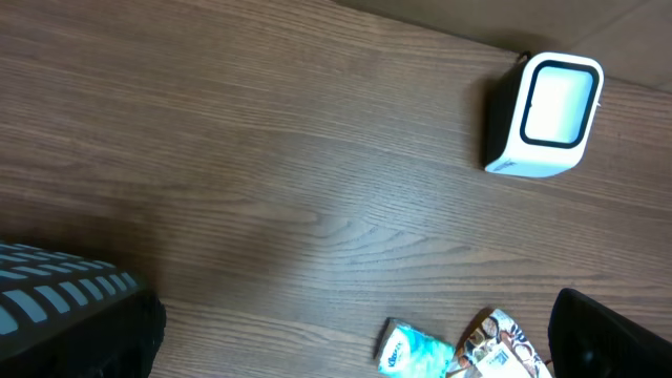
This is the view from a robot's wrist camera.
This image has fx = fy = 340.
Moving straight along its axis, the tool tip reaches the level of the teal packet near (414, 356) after 0.174 m.
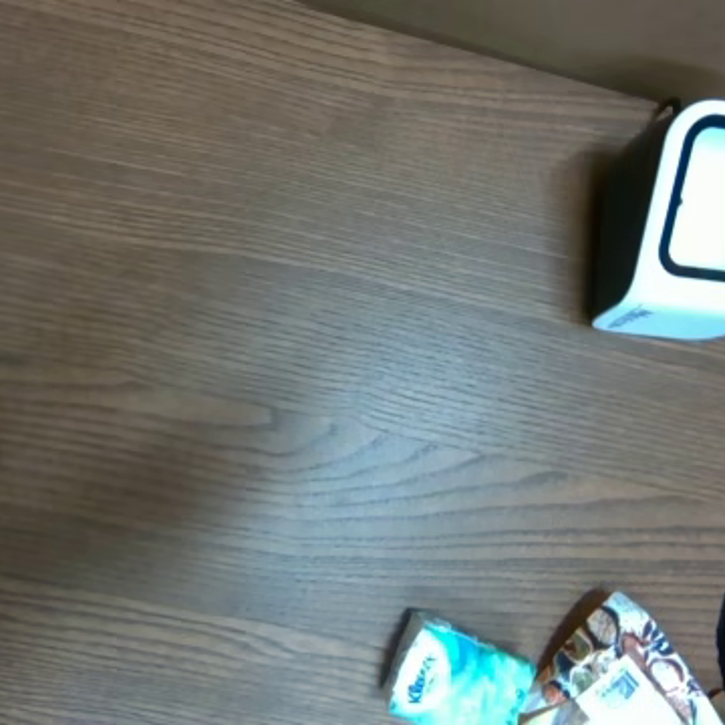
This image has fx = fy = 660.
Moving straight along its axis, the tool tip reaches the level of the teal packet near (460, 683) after 0.174 m.
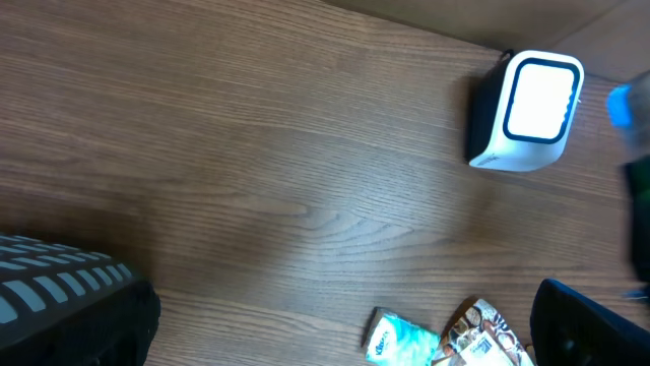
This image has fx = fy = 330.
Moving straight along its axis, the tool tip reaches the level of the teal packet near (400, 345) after 0.174 m.
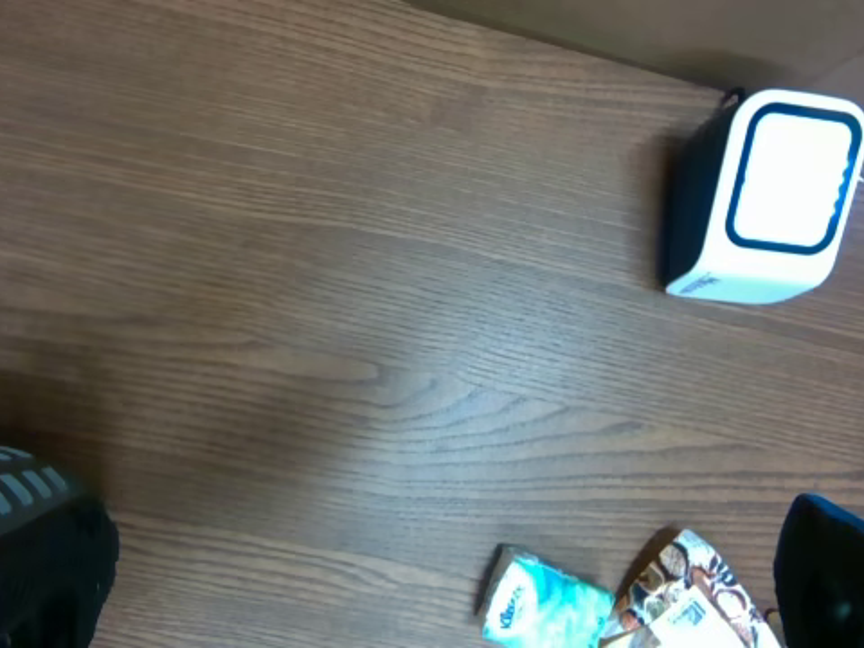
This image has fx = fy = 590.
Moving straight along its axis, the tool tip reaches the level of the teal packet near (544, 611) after 0.175 m.
